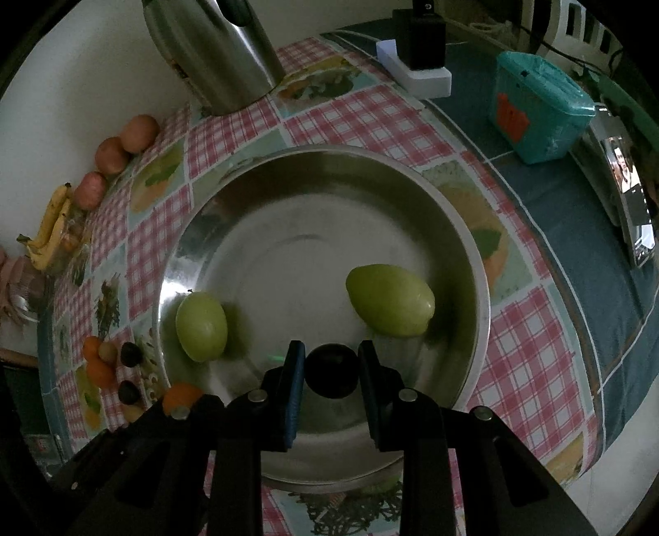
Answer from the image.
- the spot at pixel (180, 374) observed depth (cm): 16
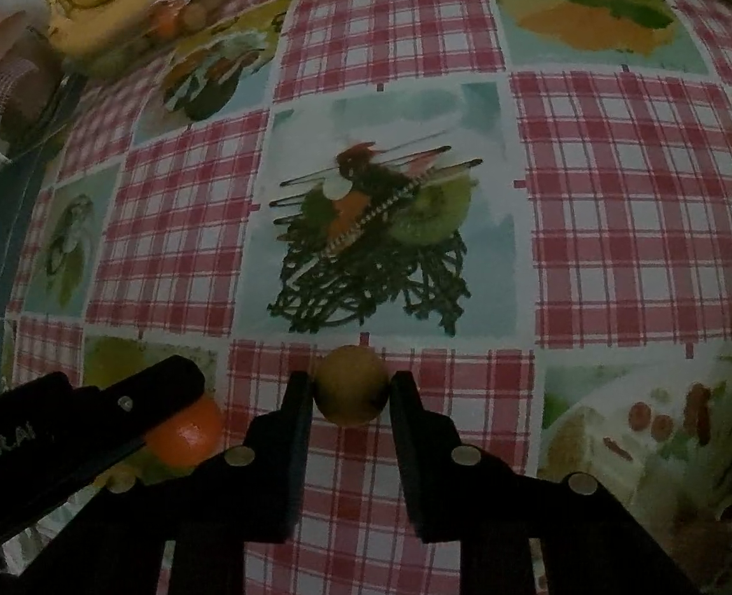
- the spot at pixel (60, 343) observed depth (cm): 21
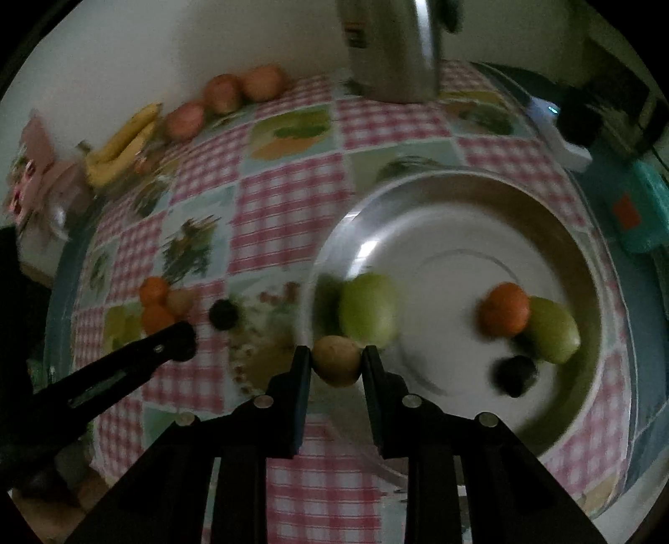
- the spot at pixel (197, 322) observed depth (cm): 22
